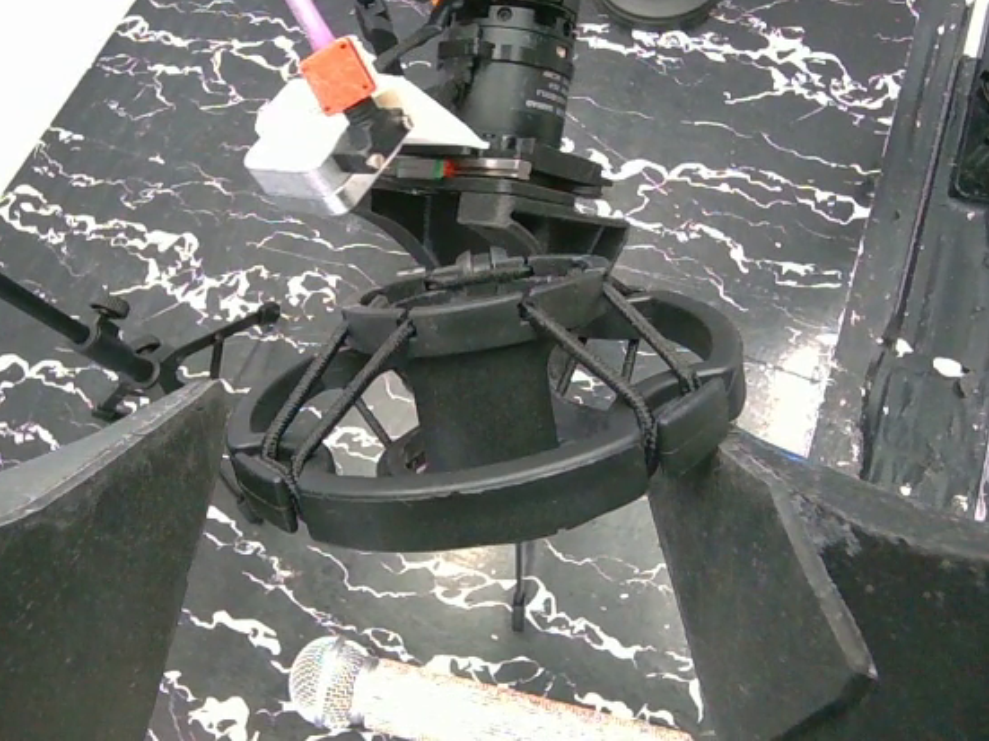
Operator: can u tell if the microphone is left or right of gripper
Answer in JSON.
Robot: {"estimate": "left"}
Operator: How much farther forward along the approach axis is the microphone than the fingertips? (Unit: millimetres) No need to be exact. Answer in JSON.
Robot: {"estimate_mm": 12}
